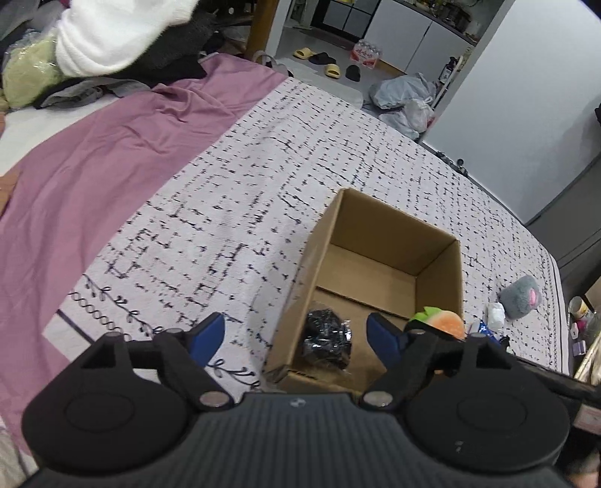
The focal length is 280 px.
Depth to point [362, 292], please.
33.3 cm
Quick check: how far is the open cardboard box at [390, 229] from point [432, 164]?
36.8 cm
which is deeper point [324, 14] or the purple sheet at [93, 180]
point [324, 14]
Tell me whether the grey plush is closer to the camera than point [171, 242]. Return a boolean.
false
